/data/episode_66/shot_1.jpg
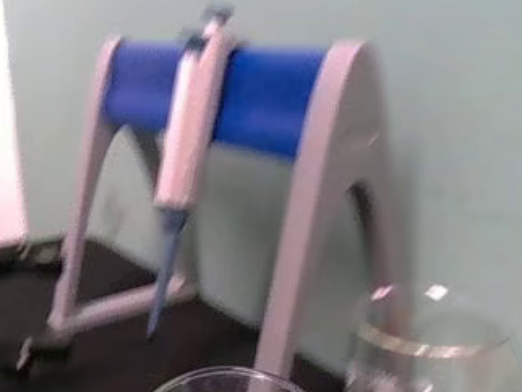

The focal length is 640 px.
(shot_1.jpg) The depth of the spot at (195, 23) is 0.64 m.
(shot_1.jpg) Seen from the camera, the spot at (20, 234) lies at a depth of 1.15 m.
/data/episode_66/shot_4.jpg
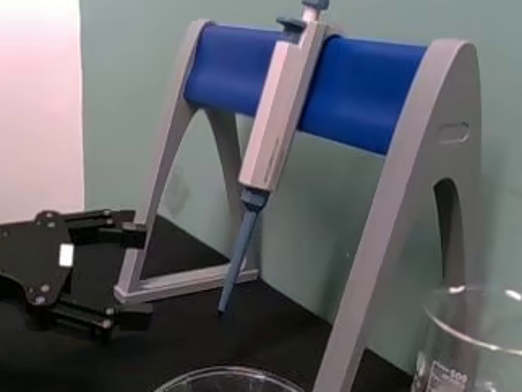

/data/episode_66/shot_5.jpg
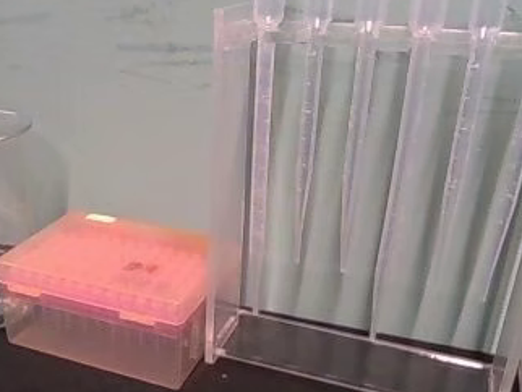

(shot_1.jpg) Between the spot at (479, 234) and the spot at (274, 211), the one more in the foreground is the spot at (479, 234).
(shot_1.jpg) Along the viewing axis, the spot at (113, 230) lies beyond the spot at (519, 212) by 0.44 m.
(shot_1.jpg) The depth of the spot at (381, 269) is 0.44 m.
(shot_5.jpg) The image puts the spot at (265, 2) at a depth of 0.33 m.
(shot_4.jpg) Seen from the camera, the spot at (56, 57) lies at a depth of 1.09 m.
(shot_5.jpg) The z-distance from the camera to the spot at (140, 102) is 0.39 m.
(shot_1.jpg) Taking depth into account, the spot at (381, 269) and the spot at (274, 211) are 0.17 m apart.
